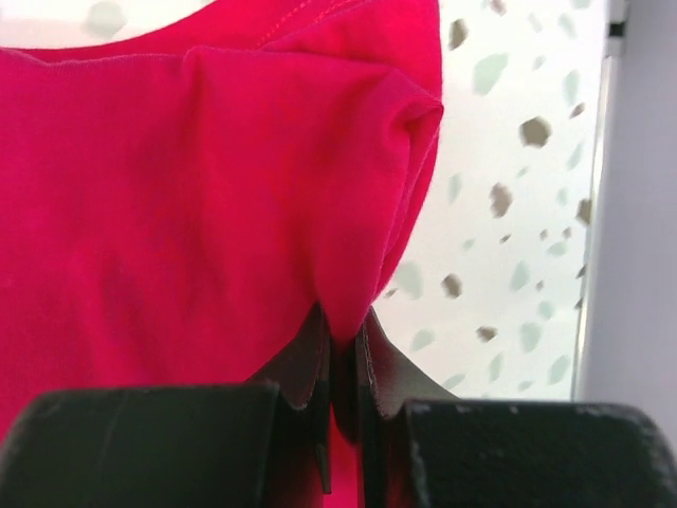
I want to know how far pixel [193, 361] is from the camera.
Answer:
Roughly 154 millimeters.
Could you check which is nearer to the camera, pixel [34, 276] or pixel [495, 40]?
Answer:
Pixel [34, 276].
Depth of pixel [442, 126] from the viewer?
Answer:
Roughly 195 millimeters.
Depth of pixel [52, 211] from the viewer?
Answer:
Roughly 133 millimeters.
